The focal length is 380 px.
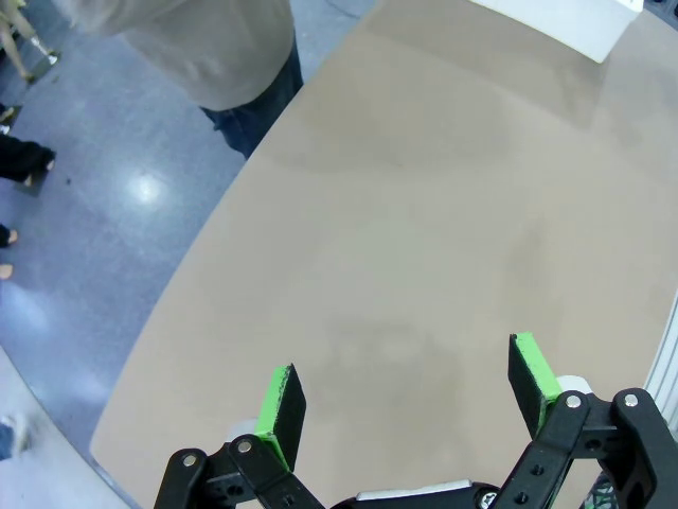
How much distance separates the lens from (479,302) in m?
0.418

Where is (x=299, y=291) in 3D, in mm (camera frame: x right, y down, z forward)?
(-48, 36, 448)

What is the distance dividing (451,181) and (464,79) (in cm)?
16.6

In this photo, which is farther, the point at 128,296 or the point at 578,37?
the point at 128,296

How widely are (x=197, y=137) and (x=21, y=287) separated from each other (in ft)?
4.433

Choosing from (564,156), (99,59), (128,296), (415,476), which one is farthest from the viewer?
(99,59)

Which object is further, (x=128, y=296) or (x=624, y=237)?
(x=128, y=296)

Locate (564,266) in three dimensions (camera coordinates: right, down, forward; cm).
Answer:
(27.0, 0.7, 41.1)

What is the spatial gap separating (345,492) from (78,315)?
1694 millimetres

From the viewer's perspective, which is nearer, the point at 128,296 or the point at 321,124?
the point at 321,124

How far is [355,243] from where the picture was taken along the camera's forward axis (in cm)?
45.1

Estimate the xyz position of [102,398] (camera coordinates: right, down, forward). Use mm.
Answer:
(-1072, 619, 1420)

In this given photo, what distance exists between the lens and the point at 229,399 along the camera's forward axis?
43.1cm

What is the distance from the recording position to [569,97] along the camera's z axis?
0.456 metres

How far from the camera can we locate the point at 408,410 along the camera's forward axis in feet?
1.320

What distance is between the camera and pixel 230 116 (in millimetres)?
717

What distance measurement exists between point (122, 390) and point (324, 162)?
1.363 feet

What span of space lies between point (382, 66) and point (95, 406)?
176.6 centimetres

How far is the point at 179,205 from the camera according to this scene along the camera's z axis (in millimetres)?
1560

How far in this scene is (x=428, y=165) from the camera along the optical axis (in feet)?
1.510

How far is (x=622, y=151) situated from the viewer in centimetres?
42.9

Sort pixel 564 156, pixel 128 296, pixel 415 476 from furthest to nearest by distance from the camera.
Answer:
pixel 128 296 > pixel 564 156 > pixel 415 476

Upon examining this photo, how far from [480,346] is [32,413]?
7.148 feet
